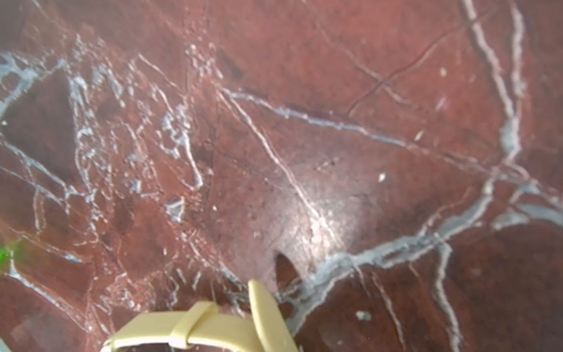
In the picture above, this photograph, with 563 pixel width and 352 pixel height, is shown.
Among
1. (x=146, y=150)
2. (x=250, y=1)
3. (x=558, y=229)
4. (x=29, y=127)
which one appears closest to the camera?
(x=558, y=229)

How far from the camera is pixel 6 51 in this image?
13.3cm

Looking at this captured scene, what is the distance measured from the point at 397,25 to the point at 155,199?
8.6 centimetres

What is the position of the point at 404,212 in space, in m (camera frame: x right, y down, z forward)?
(0.031, 0.009, 0.081)

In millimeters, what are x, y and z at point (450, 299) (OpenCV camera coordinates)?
(42, 28, 79)

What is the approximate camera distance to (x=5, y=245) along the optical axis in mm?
154

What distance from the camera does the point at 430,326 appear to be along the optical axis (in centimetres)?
8.2

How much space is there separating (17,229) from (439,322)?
169 millimetres

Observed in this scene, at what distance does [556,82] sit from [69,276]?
0.169 meters

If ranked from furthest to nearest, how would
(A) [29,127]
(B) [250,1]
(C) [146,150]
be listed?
(A) [29,127] > (C) [146,150] > (B) [250,1]

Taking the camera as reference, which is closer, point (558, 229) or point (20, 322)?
point (558, 229)

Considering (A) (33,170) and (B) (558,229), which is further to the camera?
(A) (33,170)

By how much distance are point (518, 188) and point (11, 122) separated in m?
0.172

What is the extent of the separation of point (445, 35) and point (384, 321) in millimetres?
66

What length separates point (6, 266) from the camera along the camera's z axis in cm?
15.7

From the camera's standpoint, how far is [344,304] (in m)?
0.091

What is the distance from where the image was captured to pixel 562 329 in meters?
0.070

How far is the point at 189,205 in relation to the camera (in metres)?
0.108

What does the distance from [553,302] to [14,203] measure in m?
0.190

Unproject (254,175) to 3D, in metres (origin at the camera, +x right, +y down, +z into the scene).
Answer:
(-0.007, 0.000, 0.097)

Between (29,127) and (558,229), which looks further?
(29,127)

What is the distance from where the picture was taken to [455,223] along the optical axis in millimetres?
76

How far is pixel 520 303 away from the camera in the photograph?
73mm
